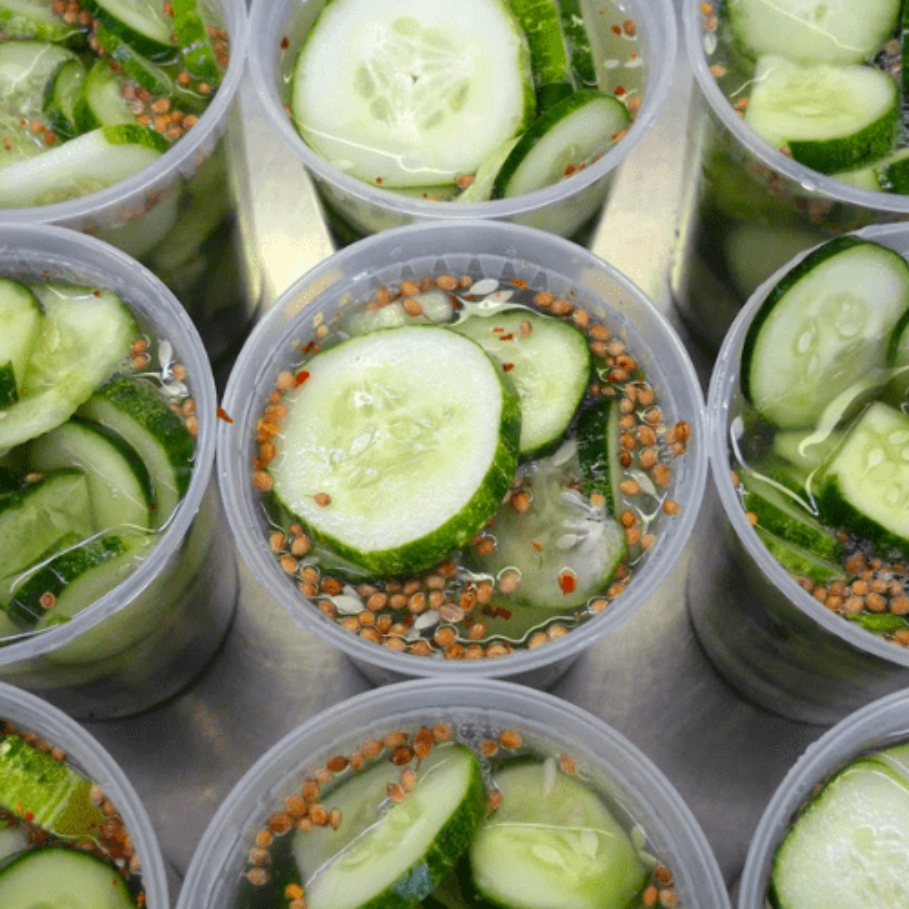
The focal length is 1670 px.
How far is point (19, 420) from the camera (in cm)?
39.4
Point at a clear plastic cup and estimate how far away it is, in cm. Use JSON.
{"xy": [488, 262], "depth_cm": 41.9}
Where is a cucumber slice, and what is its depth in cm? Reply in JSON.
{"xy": [399, 446], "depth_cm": 38.6}
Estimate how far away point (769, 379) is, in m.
0.40
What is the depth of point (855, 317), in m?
0.40
